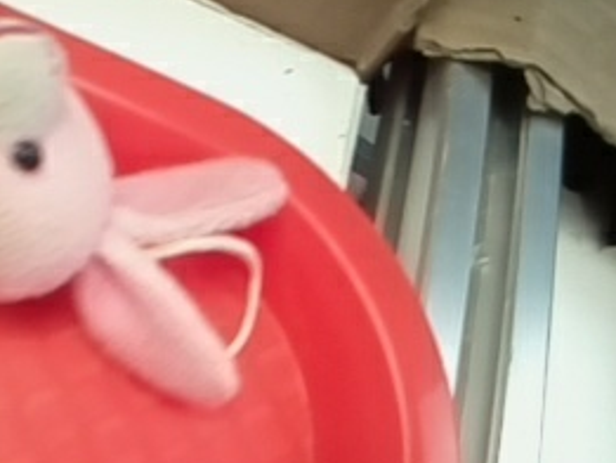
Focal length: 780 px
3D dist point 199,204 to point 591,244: 0.129 metres
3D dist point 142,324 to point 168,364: 0.008 metres
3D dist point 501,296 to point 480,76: 0.053 metres
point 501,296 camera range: 0.162 metres
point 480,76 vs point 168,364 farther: point 480,76
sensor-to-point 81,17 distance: 0.168 metres
